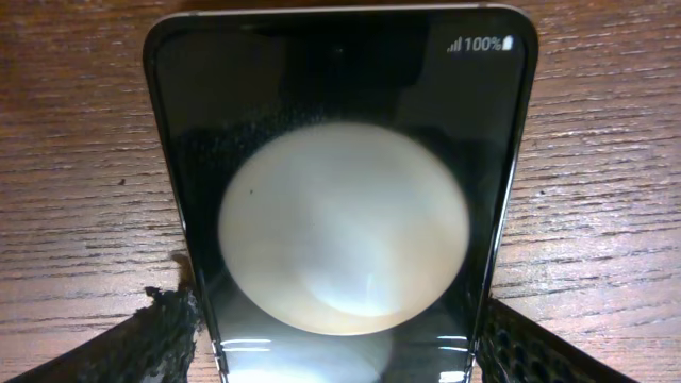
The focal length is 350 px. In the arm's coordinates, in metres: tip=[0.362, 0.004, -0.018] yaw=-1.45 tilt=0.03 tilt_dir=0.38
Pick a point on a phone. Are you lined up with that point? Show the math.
Phone: at (311, 97)
Spot straight below the gripper: (337, 313)
Gap right in the image ≈ -0.006 m
Gap up in the image ≈ 0.059 m
Image right, in the arm's axes = (cos(yaw), sin(yaw)) = (cos(-1.45), sin(-1.45)) = (0.121, -0.993)
Image up, in the arm's axes = (-sin(yaw), cos(yaw)) = (0.993, 0.121)
Move = gap right · image right + gap up · image up = -0.006 · (0.121, -0.993) + 0.059 · (0.993, 0.121) = (0.058, 0.013) m
Target = tip + move = (0.362, 0.004) + (0.058, 0.013) = (0.420, 0.017) m
Distance to move = √(0.058² + 0.013²) = 0.059 m
Lined up (within 0.02 m)? 0.059 ≥ 0.02, so no
